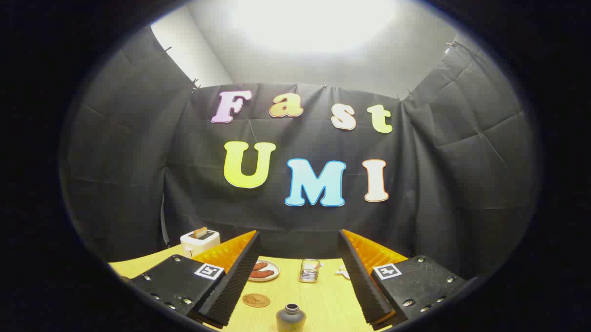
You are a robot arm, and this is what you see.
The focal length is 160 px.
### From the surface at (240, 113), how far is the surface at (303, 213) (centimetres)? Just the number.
86.8

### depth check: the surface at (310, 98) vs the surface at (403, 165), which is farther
surface at (310, 98)

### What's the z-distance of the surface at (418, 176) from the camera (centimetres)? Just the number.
72.1

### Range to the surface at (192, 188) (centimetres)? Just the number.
87.3

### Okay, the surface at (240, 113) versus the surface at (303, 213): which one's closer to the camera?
surface at (303, 213)

